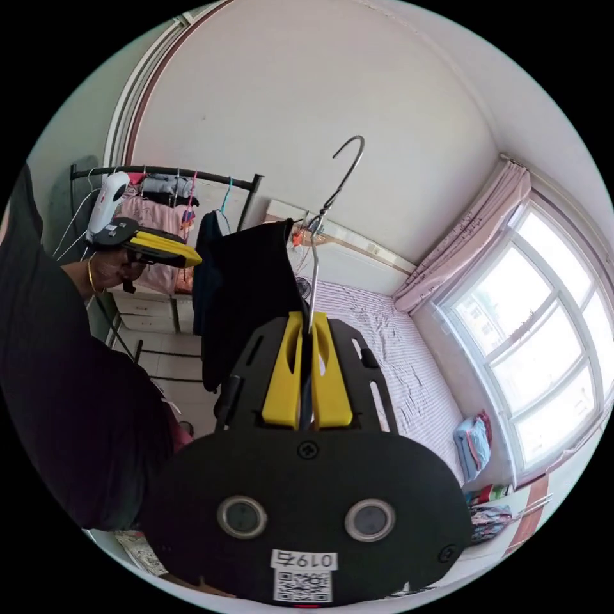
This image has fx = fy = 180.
Tell me which of point 449,278 and point 217,207 is more distant from the lens.
(A) point 217,207
(B) point 449,278
B
What depth does the camera see point 435,307 at?
(A) 2.18 m
(B) 3.75 m
(C) 6.45 m
A
Report the depth value at point 456,357.
(A) 6.86 m
(B) 3.55 m
(C) 13.24 m
(D) 1.84 m
D
Which of the two, point 354,279 or point 183,293, is further from the camera?
(A) point 354,279
(B) point 183,293
A
Depth reading at point 206,410?
(A) 1.22 m
(B) 4.96 m
(C) 2.46 m
A
